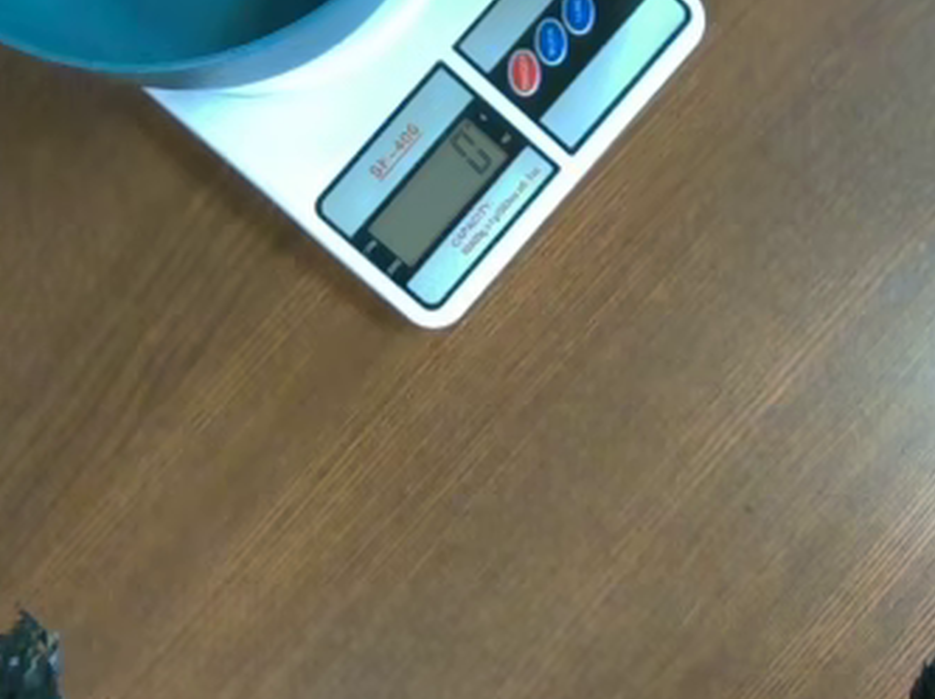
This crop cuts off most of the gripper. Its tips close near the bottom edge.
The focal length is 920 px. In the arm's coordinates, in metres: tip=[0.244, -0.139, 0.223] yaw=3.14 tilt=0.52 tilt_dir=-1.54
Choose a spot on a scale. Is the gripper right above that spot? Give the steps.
Scale: pixel (419, 144)
Spot straight below the gripper: (507, 510)
Offset right in the image ≈ -0.030 m
Offset up in the image ≈ 0.127 m
Image right, in the arm's axes = (cos(yaw), sin(yaw)) = (cos(3.14), sin(3.14)) = (-1.000, 0.002)
Image up, in the arm's axes = (-sin(yaw), cos(yaw)) = (-0.002, -1.000)
Move = offset right × image right + offset up × image up = -0.030 × (-1.000, 0.002) + 0.127 × (-0.002, -1.000) = (0.030, -0.127) m
New position = tip + move = (0.244, -0.139) + (0.030, -0.127) = (0.274, -0.266) m
Length of the move = √(0.030² + (-0.127)²) = 0.130 m
Lined up (within 0.02 m)? 0.130 ≥ 0.02, so no
